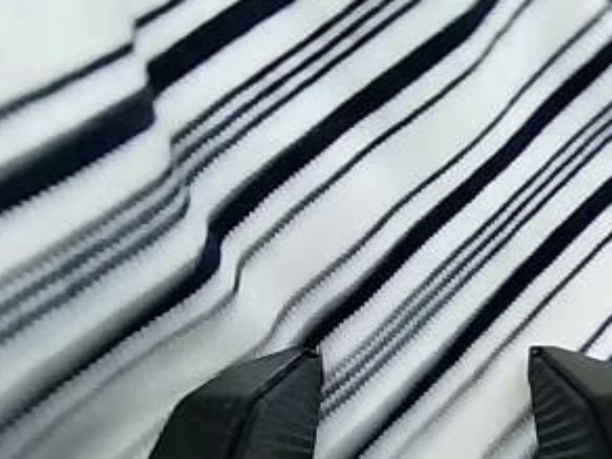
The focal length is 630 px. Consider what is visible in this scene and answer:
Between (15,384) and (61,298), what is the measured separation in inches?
0.53

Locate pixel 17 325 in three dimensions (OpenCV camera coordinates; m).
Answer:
(-0.040, 0.014, 0.099)

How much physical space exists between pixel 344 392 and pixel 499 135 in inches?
2.59

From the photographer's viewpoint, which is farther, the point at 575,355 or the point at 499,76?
the point at 499,76

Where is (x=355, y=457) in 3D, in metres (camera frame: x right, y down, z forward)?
(0.009, 0.043, 0.116)

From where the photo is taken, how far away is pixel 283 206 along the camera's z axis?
0.123 m

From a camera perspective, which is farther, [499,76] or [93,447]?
[499,76]

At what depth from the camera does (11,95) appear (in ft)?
0.342

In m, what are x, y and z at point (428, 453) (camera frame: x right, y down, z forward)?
(0.023, 0.044, 0.119)

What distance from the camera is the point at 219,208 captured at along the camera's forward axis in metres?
0.119

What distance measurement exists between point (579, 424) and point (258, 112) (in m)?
0.082

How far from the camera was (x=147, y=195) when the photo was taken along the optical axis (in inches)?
4.41

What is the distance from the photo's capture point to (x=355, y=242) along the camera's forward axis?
125 millimetres

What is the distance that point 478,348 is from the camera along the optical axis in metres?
0.127

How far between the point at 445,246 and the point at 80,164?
0.067 m

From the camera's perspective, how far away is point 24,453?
9.8cm

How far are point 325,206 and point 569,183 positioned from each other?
0.060 metres

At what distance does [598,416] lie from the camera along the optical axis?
0.065 metres

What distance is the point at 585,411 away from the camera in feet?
0.221

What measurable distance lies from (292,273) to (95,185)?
35 mm
